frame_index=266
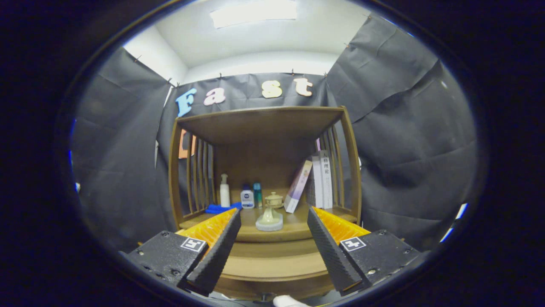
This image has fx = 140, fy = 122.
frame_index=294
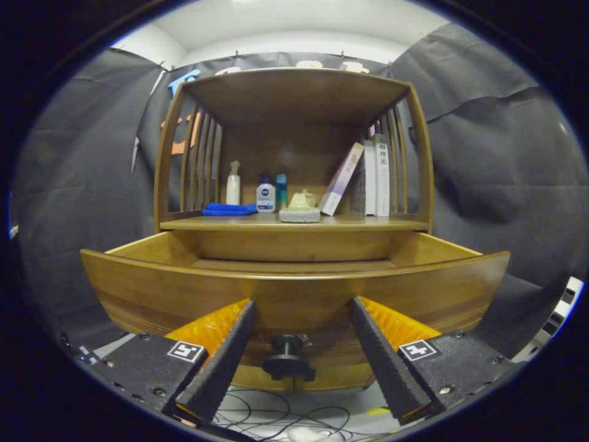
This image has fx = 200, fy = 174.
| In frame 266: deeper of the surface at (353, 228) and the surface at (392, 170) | The surface at (392, 170) |
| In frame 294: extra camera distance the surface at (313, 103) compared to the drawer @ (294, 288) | 0.328 metres |
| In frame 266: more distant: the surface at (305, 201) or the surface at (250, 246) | The surface at (305, 201) |
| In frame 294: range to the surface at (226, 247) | 0.421 metres |
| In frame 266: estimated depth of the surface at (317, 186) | 0.501 metres |
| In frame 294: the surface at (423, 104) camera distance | 0.729 metres |
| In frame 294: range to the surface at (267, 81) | 0.351 metres |
